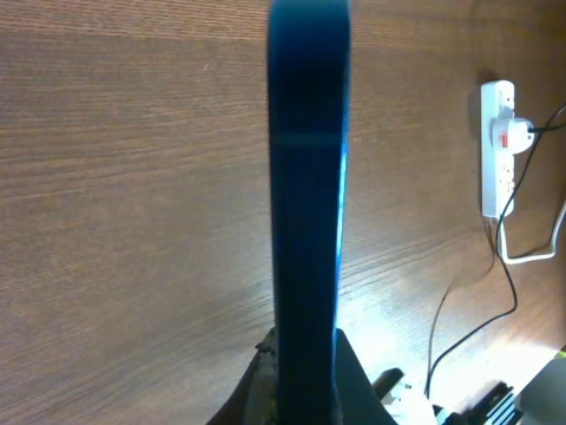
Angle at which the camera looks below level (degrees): 57 deg
